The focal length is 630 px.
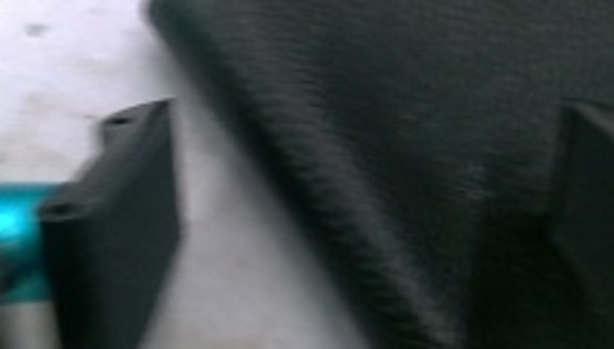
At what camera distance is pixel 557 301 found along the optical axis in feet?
0.310

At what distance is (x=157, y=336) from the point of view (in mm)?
98

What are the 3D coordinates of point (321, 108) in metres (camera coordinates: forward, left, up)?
(0.098, -0.002, 0.011)

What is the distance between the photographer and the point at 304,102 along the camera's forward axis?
3.87 inches

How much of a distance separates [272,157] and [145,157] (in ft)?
0.073

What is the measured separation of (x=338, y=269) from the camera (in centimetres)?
9.5

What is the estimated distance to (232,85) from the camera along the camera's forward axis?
0.100 m

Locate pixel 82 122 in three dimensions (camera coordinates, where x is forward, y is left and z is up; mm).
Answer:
(110, 40, 9)

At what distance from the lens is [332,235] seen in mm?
94

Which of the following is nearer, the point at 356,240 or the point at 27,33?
the point at 356,240

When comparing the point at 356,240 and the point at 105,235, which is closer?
the point at 105,235

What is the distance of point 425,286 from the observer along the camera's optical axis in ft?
0.298

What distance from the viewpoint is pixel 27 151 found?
0.106 m

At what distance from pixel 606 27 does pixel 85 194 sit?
0.101 metres

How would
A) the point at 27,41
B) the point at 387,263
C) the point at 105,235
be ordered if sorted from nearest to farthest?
the point at 105,235
the point at 387,263
the point at 27,41

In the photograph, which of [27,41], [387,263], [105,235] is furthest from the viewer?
[27,41]

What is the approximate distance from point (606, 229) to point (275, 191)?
4.8 cm

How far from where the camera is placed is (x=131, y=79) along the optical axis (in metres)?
0.116

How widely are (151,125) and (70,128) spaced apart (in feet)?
0.093

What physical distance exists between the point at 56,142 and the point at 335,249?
52 millimetres

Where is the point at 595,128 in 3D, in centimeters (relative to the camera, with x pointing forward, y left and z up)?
(8.1, -3.7, 0.6)
